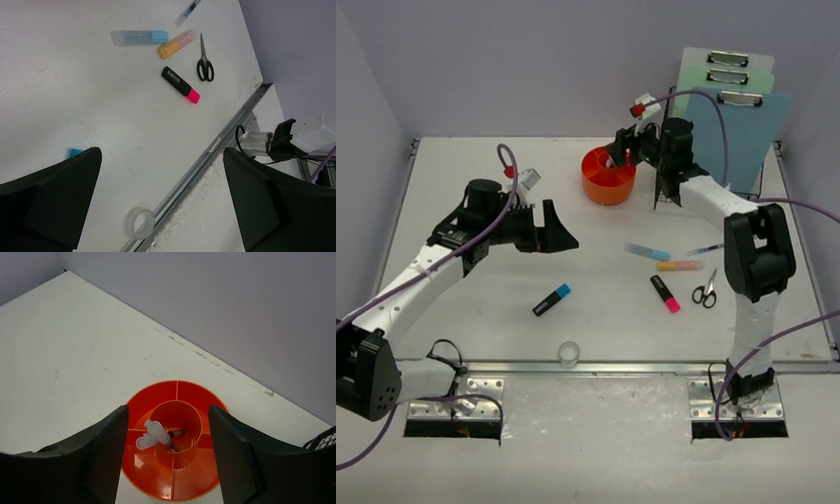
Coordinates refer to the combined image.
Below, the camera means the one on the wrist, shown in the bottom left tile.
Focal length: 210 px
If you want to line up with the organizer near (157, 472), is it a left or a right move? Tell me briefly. The organizer near (157, 472) lies to the gripper's left.
